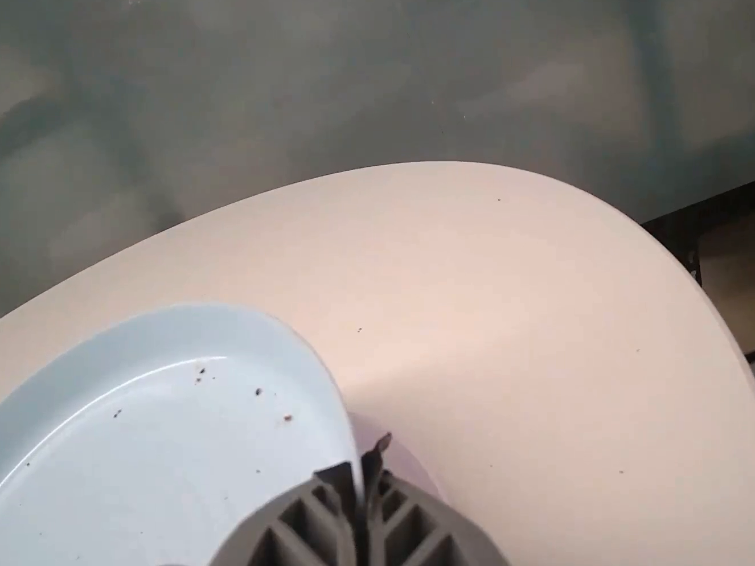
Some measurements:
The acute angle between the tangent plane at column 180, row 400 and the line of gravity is 71°.
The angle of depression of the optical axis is 24°.
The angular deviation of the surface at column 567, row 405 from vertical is 90°.
